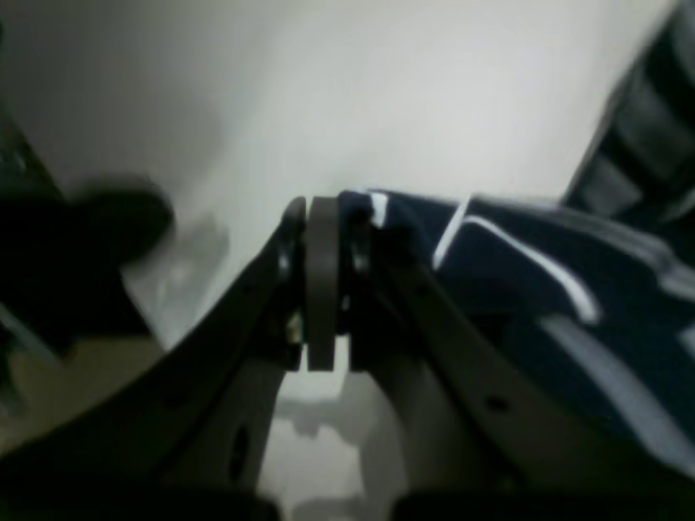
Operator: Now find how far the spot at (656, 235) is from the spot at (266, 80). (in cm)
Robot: 25.9 cm.
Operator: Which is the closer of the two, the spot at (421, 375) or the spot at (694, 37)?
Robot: The spot at (421, 375).
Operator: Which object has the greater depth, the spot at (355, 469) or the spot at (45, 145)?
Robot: The spot at (45, 145).
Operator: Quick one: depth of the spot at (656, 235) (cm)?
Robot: 17.3 cm.
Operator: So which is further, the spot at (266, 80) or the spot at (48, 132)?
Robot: The spot at (48, 132).
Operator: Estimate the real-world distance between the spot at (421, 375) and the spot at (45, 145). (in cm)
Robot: 56.7 cm.
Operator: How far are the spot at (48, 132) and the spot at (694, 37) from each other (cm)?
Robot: 58.6 cm.
